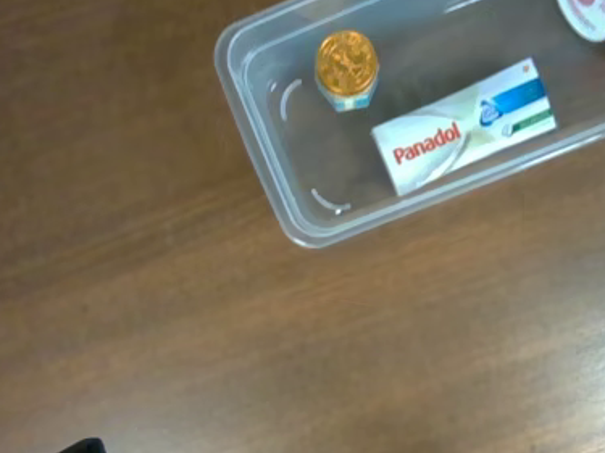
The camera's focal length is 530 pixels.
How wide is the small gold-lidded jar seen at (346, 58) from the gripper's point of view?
4.0 centimetres

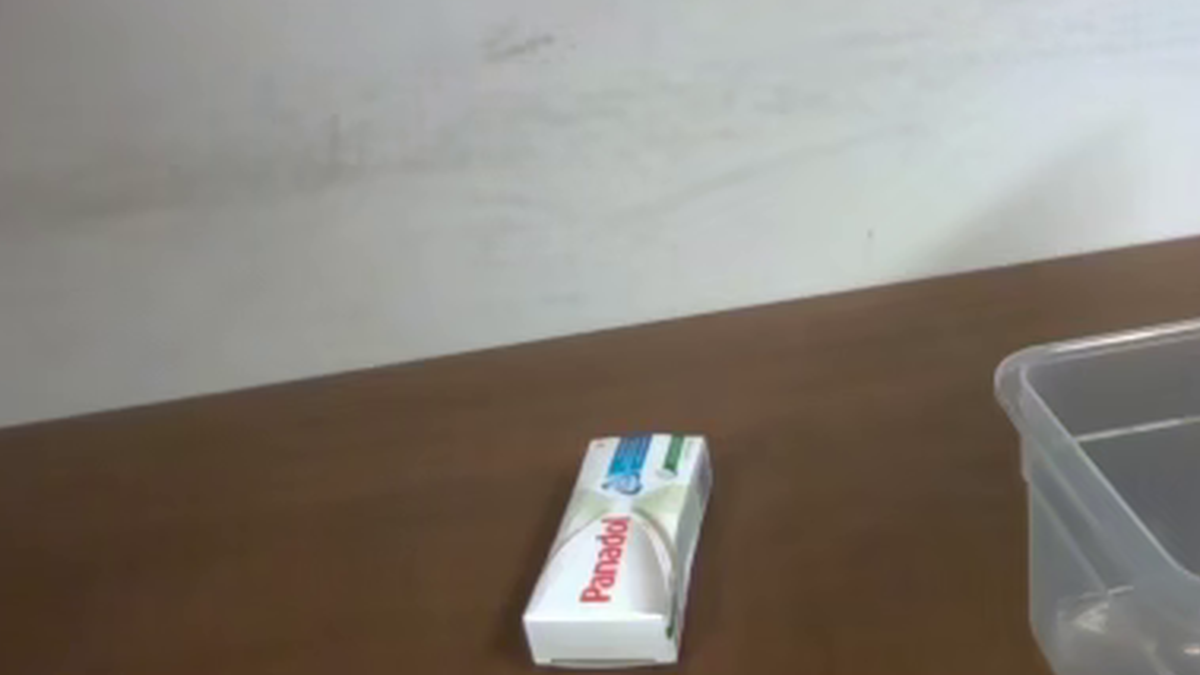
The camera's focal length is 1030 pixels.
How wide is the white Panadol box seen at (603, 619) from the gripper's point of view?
4.9 centimetres

